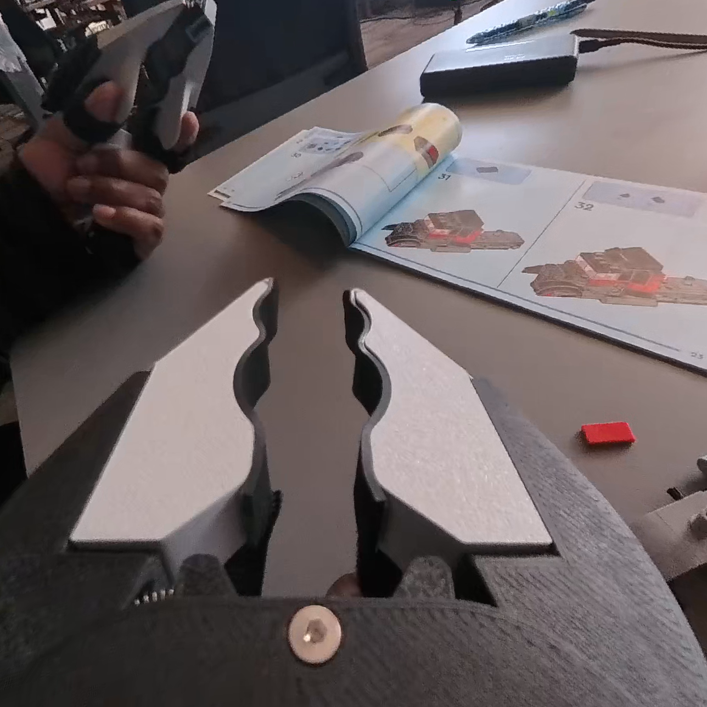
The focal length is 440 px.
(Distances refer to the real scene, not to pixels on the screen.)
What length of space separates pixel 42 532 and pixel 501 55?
1.566 ft

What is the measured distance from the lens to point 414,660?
51 millimetres

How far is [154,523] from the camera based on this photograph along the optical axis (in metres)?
0.064

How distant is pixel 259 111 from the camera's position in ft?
3.039

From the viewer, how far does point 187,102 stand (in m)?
0.276

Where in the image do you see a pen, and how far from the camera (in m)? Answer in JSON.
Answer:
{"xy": [531, 20], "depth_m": 0.478}

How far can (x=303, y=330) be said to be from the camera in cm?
25.2

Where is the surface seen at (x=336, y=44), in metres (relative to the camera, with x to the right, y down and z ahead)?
(-0.045, -0.675, 0.923)

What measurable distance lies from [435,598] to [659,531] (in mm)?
118

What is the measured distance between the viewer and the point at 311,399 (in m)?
0.220

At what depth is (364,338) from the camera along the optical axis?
0.108 metres

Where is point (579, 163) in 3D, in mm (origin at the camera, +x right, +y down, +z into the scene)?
(148, -129, 304)

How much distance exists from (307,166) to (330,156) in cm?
2.2

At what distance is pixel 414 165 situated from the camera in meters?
0.296
